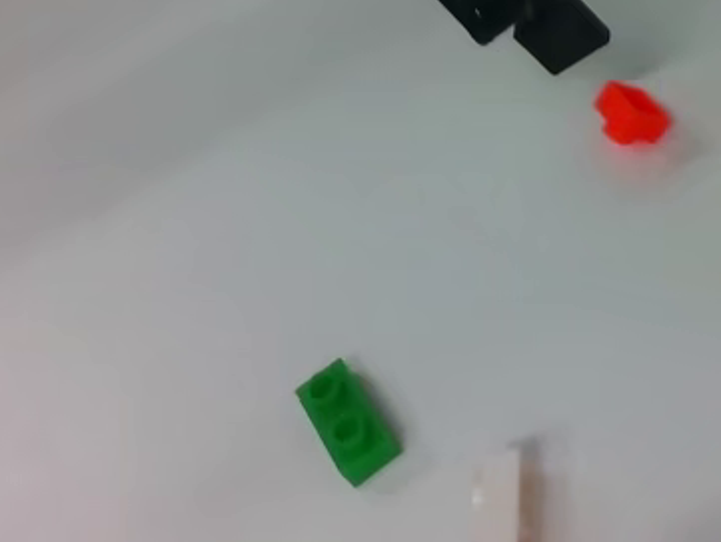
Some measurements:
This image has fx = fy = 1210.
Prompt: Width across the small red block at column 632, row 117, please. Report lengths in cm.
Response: 2.2 cm

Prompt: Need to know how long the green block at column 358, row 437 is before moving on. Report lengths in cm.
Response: 3.2 cm

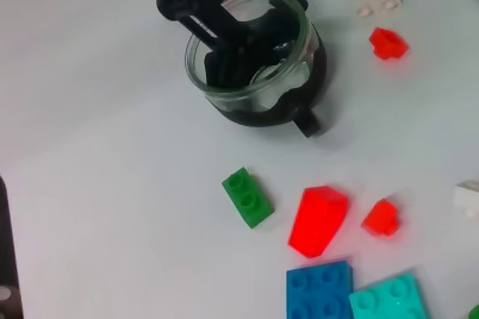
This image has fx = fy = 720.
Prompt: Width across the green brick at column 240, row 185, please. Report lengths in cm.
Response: 1.6 cm

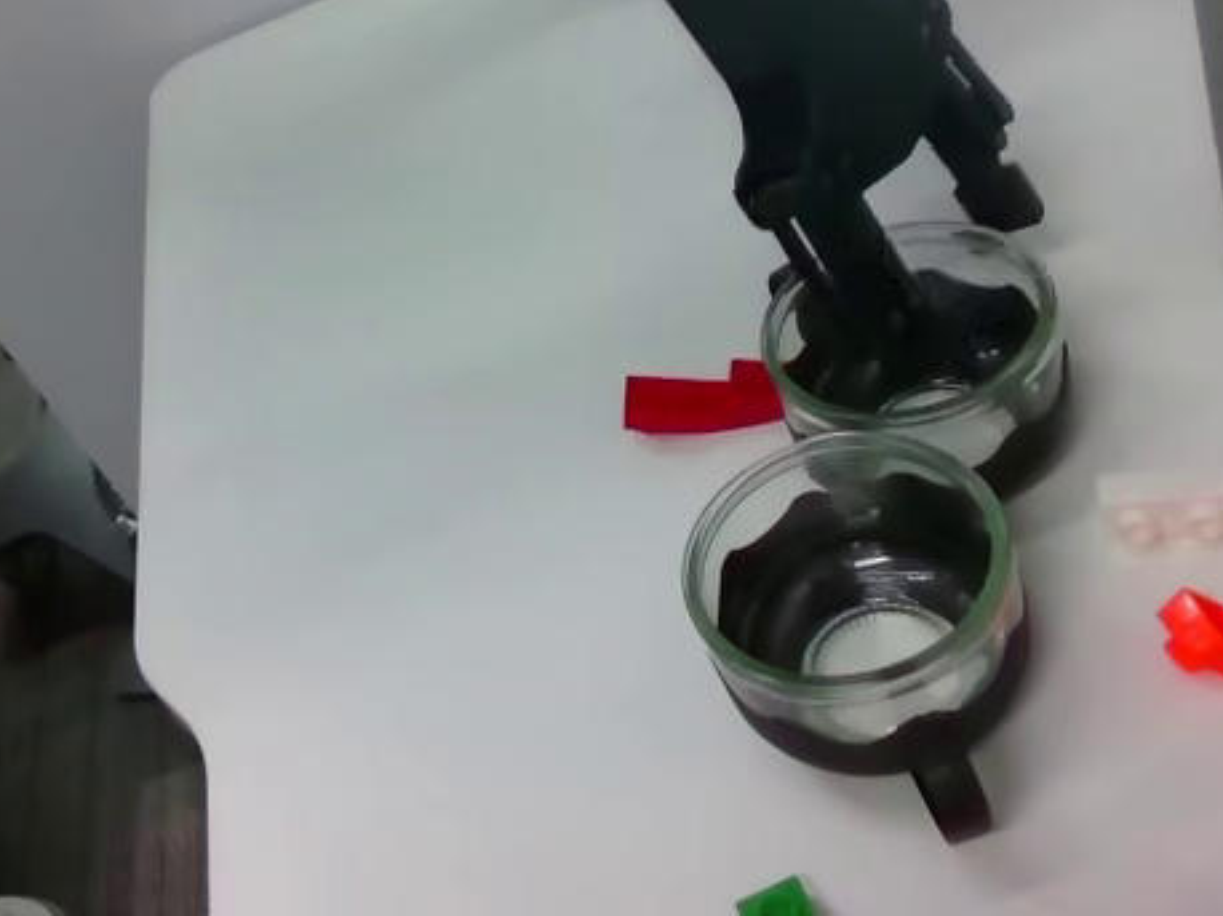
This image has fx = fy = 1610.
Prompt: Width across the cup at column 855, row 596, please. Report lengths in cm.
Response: 8.5 cm

